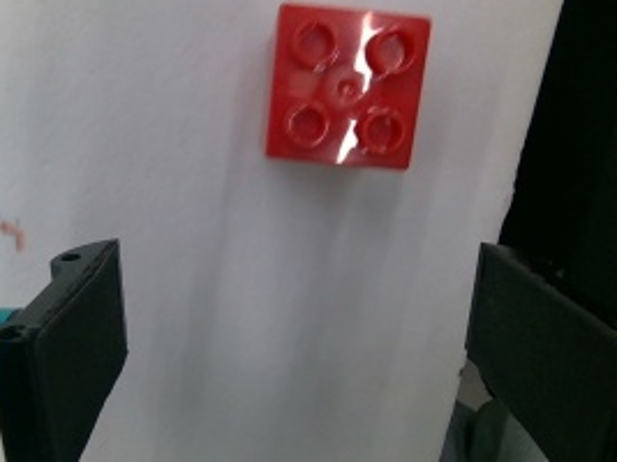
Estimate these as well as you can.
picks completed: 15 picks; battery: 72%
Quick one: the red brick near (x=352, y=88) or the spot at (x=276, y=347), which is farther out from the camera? the spot at (x=276, y=347)
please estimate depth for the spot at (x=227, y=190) approximately 14.7 cm
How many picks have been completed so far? So far, 15 picks have been completed.
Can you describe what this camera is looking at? A shiny red toy block with four round studs on top sits on a plain white surface. Two dark gripper fingers reach in from the left and right sides, and there is a very dark area along the right edge.
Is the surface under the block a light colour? Yes, it's white.
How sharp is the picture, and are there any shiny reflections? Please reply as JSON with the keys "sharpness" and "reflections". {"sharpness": "slightly soft", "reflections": true}
